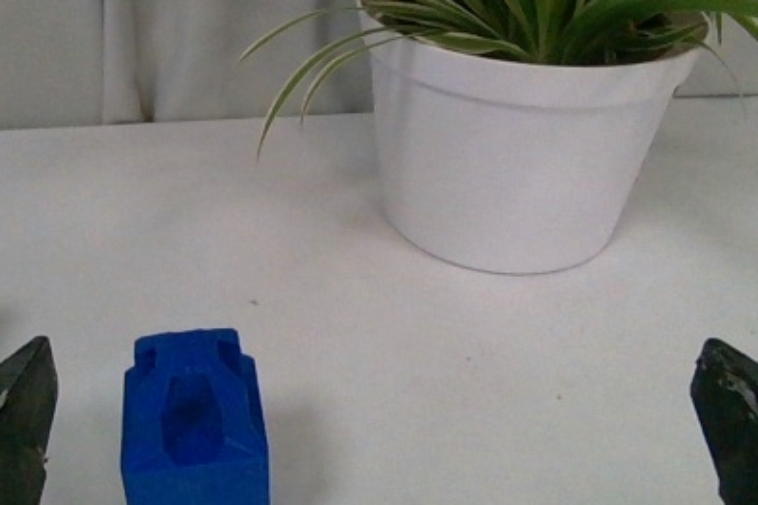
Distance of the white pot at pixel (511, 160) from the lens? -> approx. 36.2cm
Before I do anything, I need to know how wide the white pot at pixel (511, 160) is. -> approx. 13.3cm
